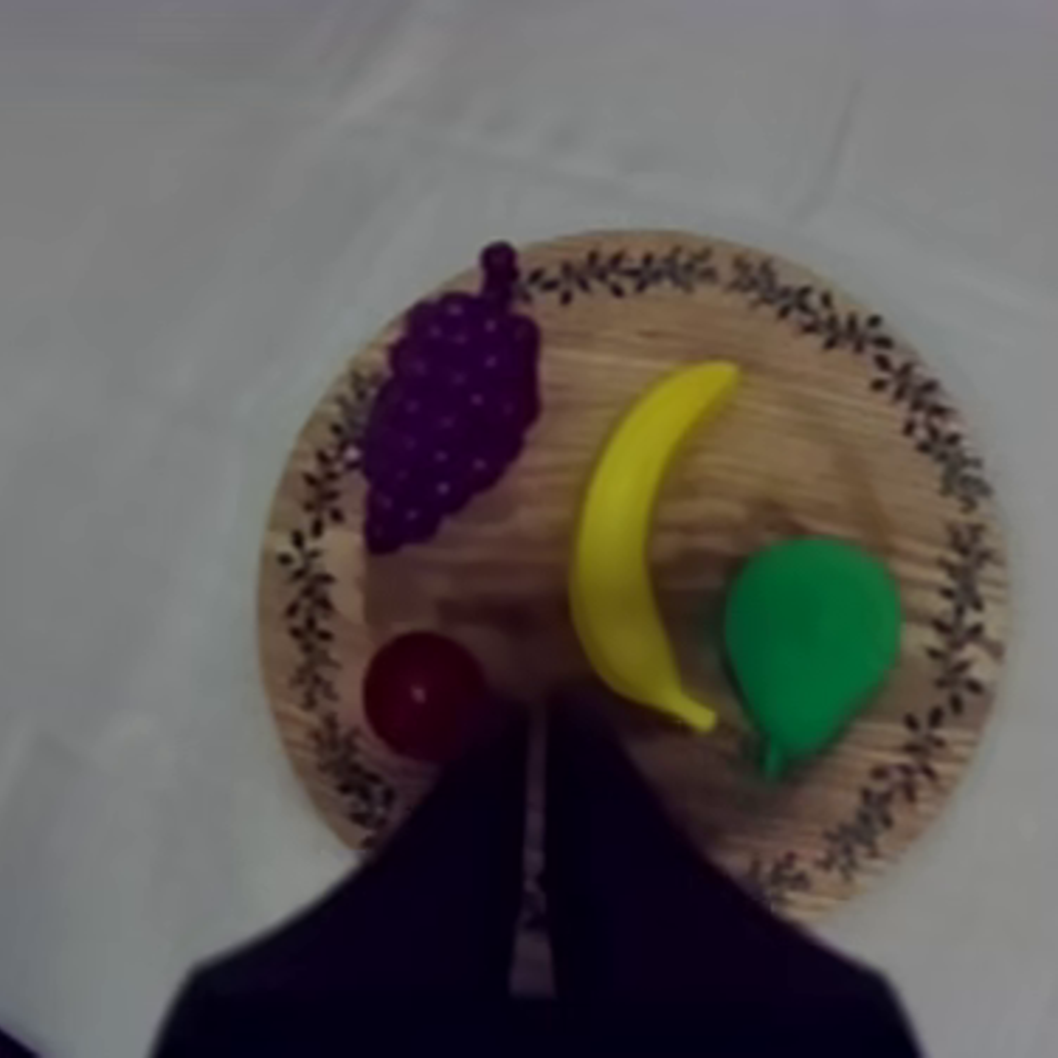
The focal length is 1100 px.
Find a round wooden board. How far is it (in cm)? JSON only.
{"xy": [831, 457], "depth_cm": 44.1}
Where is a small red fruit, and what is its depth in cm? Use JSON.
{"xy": [423, 682], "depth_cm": 40.4}
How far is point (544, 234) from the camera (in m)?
0.480
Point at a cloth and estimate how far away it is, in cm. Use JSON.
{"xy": [88, 212], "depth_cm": 51.1}
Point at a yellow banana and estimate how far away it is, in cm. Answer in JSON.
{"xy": [614, 600], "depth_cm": 41.0}
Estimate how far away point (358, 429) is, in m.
0.459
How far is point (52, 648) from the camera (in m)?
0.460
